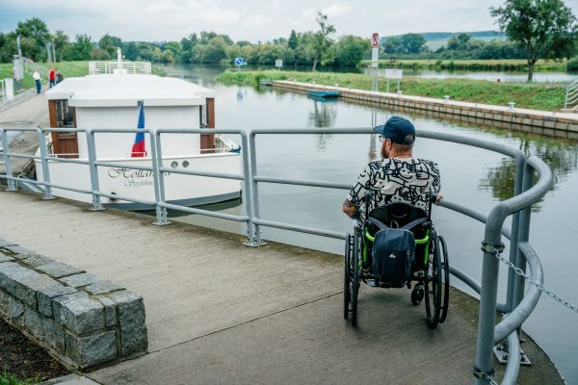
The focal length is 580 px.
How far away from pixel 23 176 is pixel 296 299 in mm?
13111

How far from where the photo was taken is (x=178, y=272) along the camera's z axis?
5.07m

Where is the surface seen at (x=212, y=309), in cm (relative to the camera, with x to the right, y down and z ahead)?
(-55, 85, 422)

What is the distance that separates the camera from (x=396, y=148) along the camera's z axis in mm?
3545

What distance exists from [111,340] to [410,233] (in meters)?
1.85

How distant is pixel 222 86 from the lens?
76.1 meters

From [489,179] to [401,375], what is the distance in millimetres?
15658

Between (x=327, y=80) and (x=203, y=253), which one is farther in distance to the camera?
(x=327, y=80)

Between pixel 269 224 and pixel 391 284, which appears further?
pixel 269 224

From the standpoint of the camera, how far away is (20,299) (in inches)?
151

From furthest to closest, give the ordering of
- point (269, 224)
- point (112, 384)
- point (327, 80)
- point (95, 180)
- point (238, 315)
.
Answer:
1. point (327, 80)
2. point (95, 180)
3. point (269, 224)
4. point (238, 315)
5. point (112, 384)

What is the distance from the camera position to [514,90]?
117ft

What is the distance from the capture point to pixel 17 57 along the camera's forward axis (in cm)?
5500

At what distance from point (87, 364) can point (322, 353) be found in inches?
53.8

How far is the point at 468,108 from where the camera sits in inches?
1308

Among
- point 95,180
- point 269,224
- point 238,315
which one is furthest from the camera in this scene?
point 95,180

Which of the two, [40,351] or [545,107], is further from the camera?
[545,107]

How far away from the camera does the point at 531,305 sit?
2.37 m

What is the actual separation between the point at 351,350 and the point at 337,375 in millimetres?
301

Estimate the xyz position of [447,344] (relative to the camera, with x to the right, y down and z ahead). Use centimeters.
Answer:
(96, 92, 353)

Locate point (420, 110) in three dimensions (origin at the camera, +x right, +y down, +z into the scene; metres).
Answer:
(8.44, -5.29, 37.44)

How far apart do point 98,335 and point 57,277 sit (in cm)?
68

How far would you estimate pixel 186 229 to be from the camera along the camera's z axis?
260 inches
